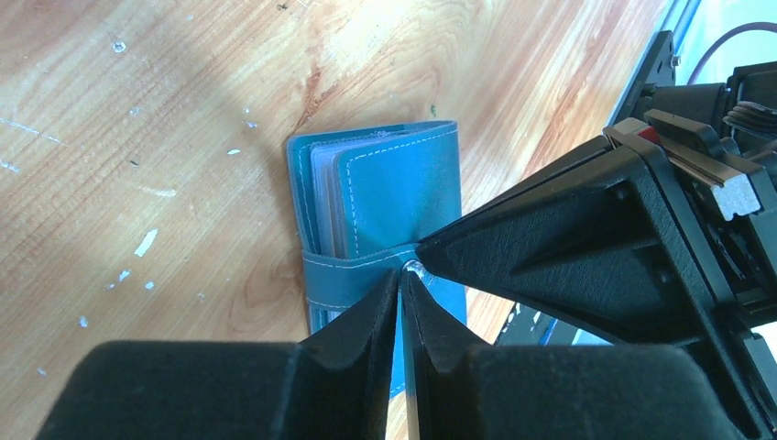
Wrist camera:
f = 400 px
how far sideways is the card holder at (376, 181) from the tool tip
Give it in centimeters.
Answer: 0.7 to the left
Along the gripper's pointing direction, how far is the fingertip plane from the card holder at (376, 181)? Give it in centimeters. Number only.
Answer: 2.1
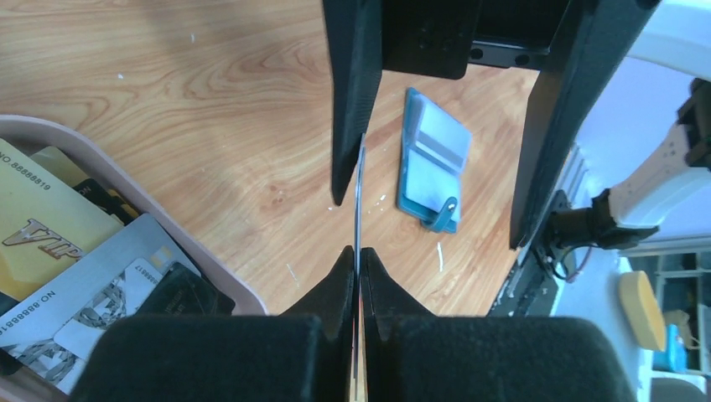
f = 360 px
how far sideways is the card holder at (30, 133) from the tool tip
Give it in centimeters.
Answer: 16.5 to the left
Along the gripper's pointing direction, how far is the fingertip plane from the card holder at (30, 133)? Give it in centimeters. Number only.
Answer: 5.6
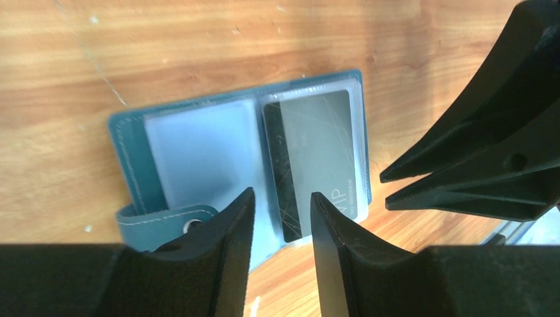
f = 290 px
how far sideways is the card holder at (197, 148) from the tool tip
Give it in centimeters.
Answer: 4.5 to the left
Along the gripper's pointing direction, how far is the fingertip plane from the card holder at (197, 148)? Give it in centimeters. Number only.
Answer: 1.6
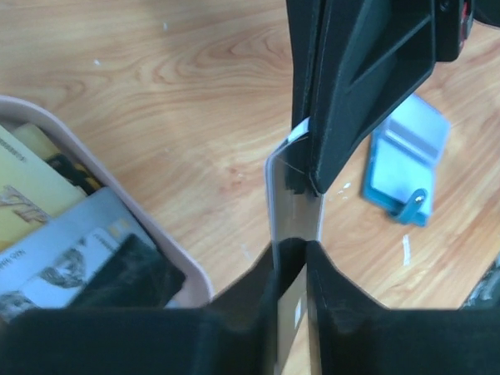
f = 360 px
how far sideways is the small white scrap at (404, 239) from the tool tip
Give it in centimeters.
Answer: 12.0 to the right
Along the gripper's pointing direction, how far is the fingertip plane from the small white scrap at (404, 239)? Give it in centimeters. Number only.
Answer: 14.7
